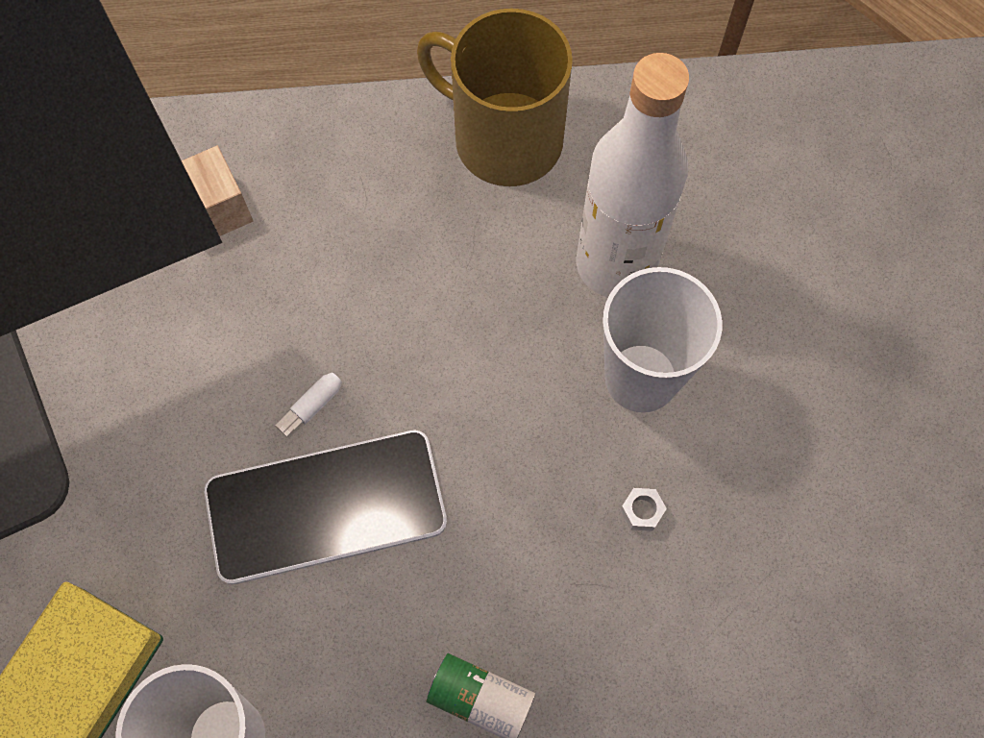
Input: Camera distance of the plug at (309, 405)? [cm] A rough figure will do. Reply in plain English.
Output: I'd estimate 77 cm.
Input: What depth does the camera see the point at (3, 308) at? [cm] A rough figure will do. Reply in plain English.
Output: Somewhere near 66 cm.
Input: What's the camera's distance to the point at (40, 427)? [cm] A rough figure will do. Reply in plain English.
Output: I'd estimate 77 cm.
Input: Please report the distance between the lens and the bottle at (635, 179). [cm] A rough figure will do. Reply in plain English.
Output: Depth: 66 cm.
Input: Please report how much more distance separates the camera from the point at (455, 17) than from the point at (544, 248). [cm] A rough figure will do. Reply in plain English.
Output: It's 119 cm farther away.
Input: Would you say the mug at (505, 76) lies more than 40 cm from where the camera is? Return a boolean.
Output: True
